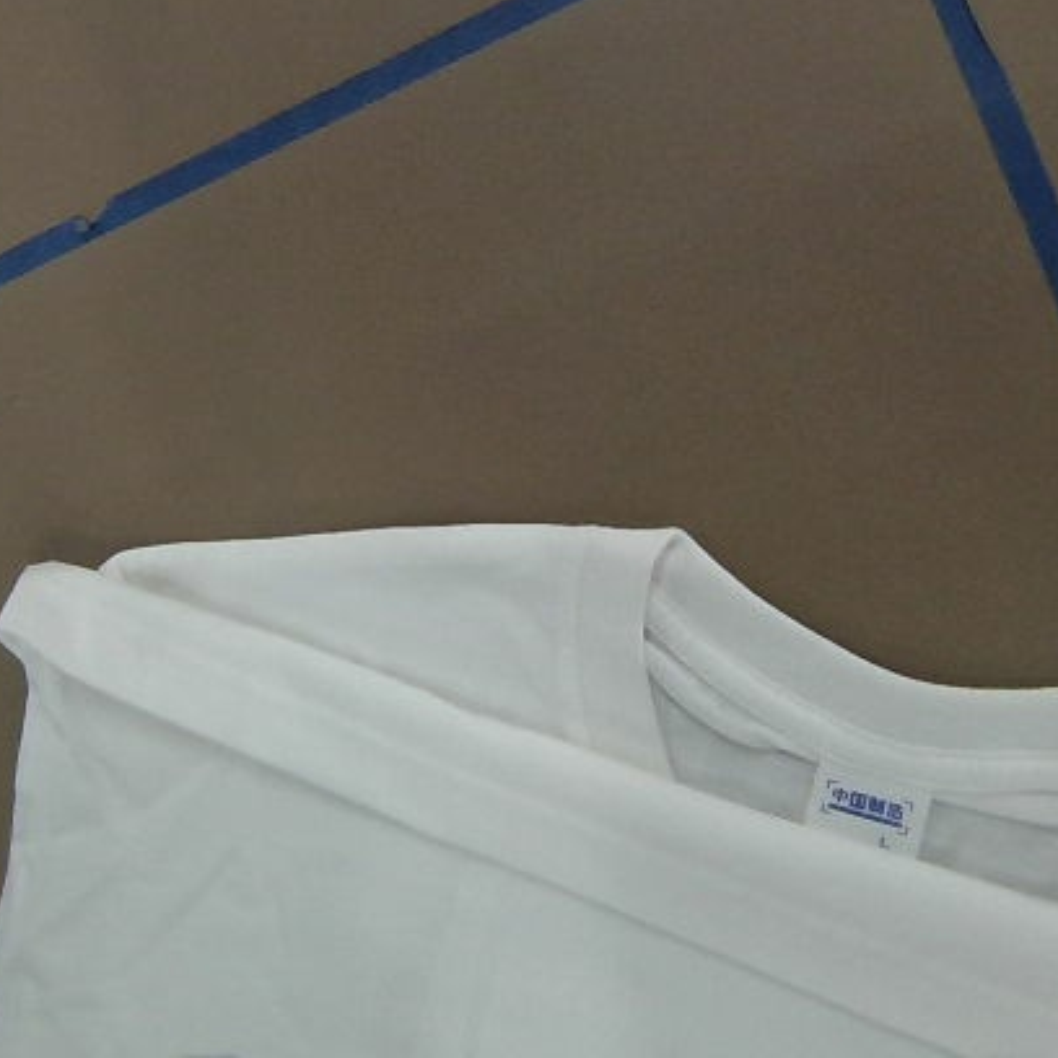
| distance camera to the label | 13 inches |
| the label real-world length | 1 inch |
